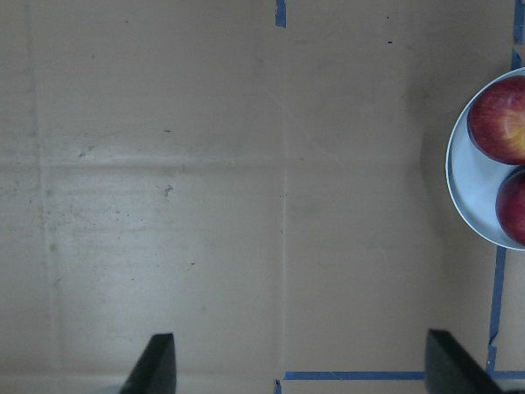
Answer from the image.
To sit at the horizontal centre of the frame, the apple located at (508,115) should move left.
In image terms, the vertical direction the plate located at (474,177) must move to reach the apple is up.
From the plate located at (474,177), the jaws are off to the left as seen in the photo.
